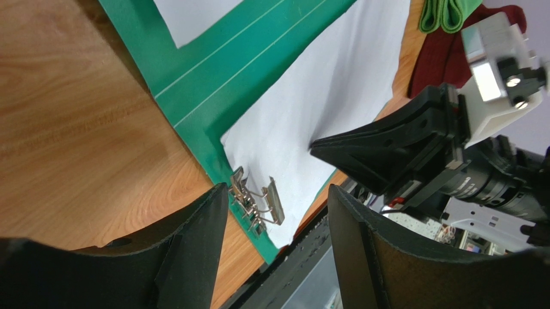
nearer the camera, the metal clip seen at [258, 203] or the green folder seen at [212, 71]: the green folder
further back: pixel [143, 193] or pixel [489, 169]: pixel [489, 169]
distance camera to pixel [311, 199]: 351 mm
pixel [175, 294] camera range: 75 mm
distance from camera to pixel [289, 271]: 403 mm
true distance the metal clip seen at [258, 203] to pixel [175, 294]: 176 mm
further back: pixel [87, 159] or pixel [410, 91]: pixel [410, 91]
